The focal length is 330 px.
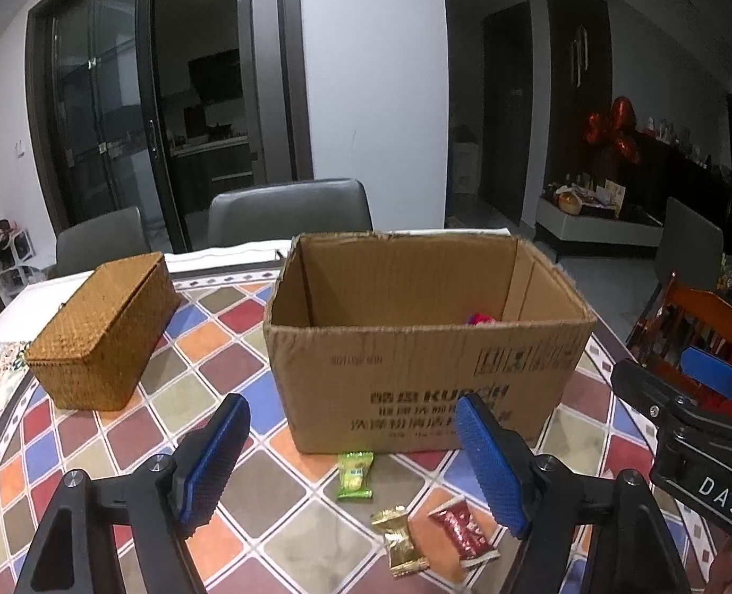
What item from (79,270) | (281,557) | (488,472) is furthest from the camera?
(79,270)

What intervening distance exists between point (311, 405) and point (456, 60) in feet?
12.37

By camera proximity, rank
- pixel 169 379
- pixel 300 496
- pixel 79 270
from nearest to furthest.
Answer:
1. pixel 300 496
2. pixel 169 379
3. pixel 79 270

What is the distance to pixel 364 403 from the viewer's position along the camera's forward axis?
224 millimetres

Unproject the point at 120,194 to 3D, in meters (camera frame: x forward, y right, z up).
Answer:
(1.315, -1.295, 0.567)

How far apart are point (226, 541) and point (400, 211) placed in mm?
1420

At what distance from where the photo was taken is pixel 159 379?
0.35m

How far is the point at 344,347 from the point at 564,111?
263.4 cm

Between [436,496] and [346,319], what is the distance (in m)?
0.21

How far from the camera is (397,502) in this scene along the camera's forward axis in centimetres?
23.3

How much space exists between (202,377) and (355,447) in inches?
8.49

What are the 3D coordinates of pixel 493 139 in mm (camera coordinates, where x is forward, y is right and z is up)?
(2938, 1336, 1641)

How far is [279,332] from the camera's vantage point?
18.9 centimetres

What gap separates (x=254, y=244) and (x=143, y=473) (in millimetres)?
659

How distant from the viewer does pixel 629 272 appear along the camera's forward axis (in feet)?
6.69

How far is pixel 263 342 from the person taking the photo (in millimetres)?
408

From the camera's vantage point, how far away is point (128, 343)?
33.2 cm

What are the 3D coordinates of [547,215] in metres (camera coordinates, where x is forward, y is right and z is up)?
(2.136, 1.365, 0.621)

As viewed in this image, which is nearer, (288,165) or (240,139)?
(288,165)

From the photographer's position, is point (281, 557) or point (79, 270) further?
point (79, 270)

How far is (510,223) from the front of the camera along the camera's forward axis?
108.84 inches

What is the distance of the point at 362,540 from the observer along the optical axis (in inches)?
8.07

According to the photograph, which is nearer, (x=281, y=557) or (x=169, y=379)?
(x=281, y=557)
